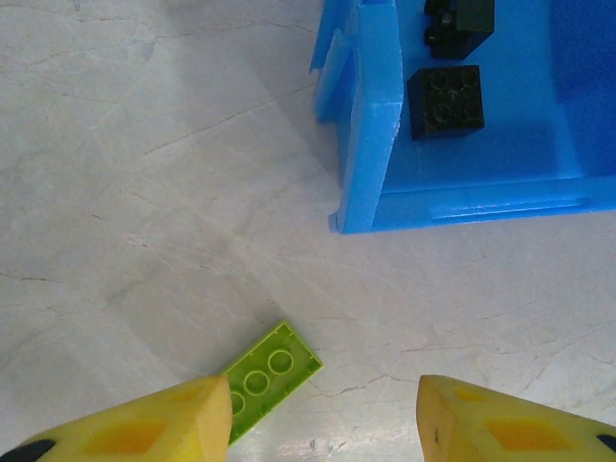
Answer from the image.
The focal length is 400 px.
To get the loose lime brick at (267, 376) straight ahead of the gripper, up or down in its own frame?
It's down in the gripper's frame.
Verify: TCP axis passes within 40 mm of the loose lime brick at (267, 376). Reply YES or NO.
NO
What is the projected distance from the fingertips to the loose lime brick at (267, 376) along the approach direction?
0.085 m ahead.
